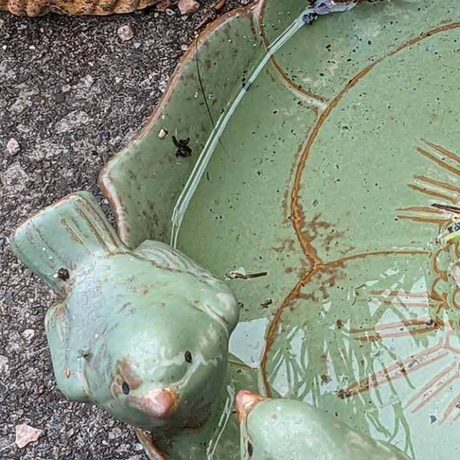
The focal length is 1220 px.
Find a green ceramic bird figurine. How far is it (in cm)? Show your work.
Position in the image: (129, 319)
Edge pixels: (39, 213), (208, 416)
Span in pixels = sqrt((208 - 39)^2 + (416 - 213)^2) = 264 px
Real span: about 9.0 cm
Depth = focal length * real span / span in pixels = 1220 * 9.0 / 264 = 41.6 cm
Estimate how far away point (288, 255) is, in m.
0.483
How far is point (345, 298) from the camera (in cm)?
47.8
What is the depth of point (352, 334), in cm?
47.4
